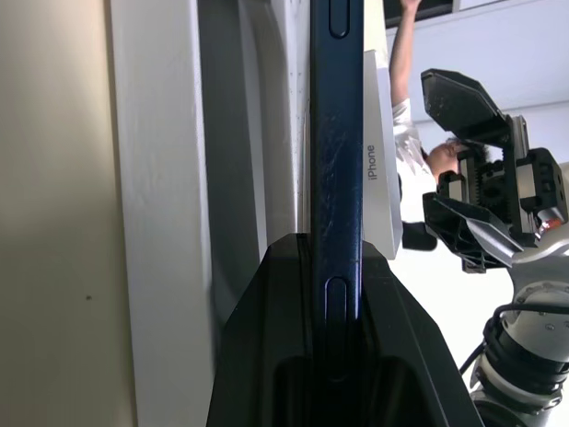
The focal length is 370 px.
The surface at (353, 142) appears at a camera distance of 0.07 metres.
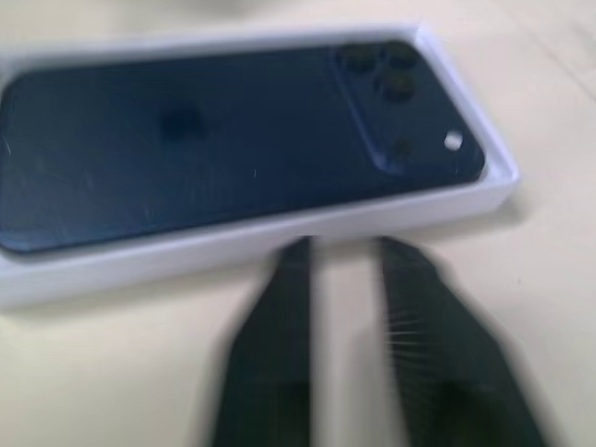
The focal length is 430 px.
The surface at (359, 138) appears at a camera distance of 0.14 metres.
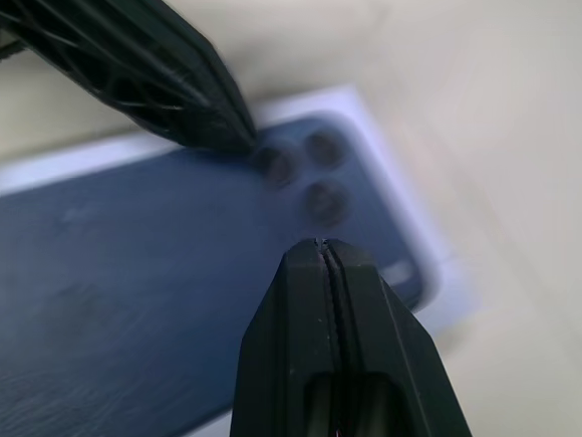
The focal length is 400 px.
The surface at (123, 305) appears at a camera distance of 0.10 metres.
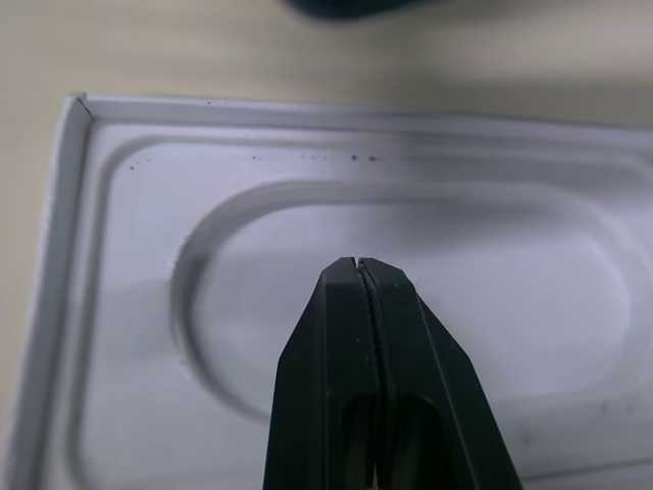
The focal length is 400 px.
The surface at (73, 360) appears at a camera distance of 0.09 metres.
